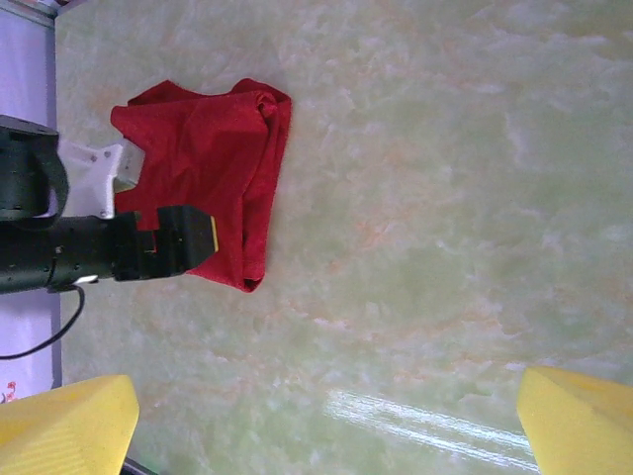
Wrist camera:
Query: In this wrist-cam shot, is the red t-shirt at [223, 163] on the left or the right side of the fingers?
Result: Left.
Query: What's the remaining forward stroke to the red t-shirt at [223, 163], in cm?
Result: Roughly 34.6 centimetres.
